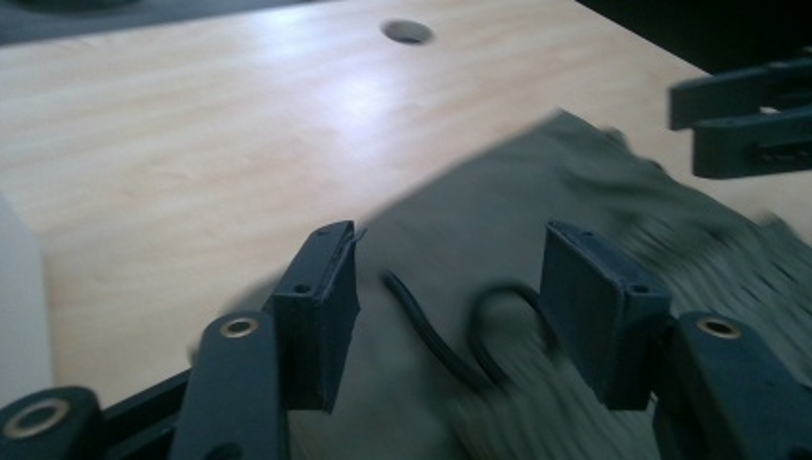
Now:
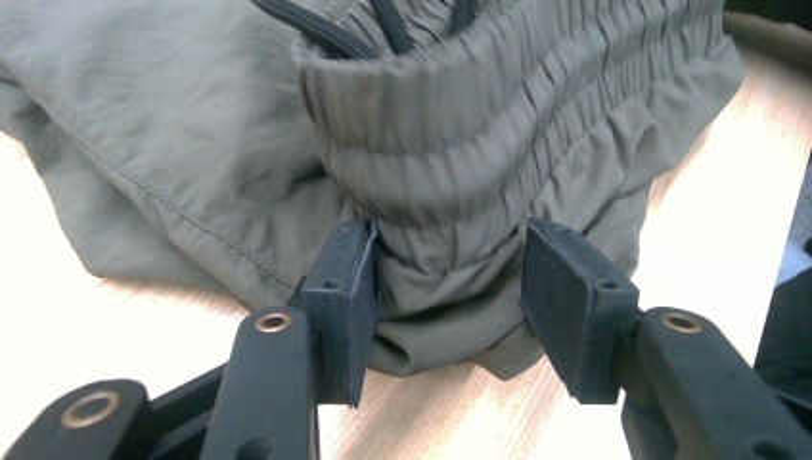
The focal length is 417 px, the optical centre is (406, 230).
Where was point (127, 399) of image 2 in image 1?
on the gripper
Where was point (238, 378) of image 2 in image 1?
on the gripper
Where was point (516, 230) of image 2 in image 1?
moved
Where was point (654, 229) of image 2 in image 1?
out of view
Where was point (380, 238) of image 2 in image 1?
on the gripper
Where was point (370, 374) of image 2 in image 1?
out of view
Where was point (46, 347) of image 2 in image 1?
out of view
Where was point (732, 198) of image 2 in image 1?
out of view
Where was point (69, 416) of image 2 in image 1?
on the gripper
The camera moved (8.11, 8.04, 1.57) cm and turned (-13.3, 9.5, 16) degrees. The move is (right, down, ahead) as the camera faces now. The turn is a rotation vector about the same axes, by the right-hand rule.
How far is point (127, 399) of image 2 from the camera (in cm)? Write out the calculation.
Same point in image 1: it moves with the camera, so can't triangulate
Estimated depth ≈ 5.4 cm
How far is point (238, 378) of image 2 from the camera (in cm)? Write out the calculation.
Same point in image 1: it moves with the camera, so can't triangulate
Estimated depth ≈ 5.5 cm
